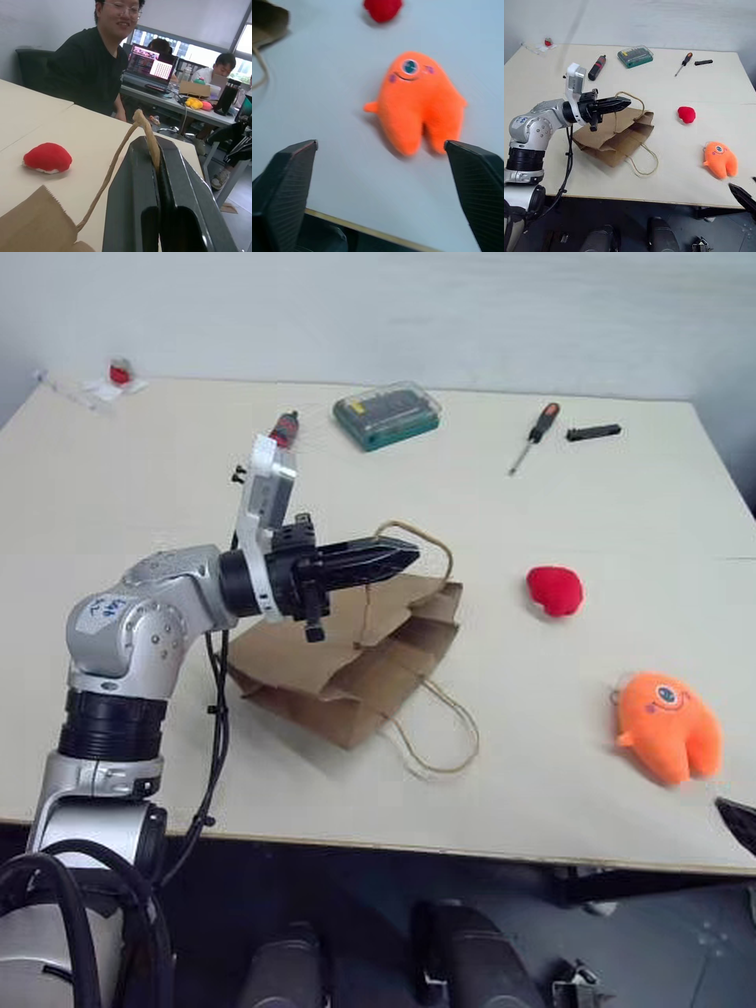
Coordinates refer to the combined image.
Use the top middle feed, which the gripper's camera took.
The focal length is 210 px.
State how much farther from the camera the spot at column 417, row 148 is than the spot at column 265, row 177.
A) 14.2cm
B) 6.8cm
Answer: A
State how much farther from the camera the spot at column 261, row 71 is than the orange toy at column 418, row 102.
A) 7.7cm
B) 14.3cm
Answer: A
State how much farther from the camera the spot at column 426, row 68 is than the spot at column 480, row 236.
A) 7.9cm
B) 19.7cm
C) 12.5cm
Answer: C
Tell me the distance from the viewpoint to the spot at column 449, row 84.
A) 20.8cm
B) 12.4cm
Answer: A
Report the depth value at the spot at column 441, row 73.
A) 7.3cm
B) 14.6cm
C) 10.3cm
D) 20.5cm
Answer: D
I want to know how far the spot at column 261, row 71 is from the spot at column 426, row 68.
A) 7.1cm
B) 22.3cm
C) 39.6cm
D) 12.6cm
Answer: B
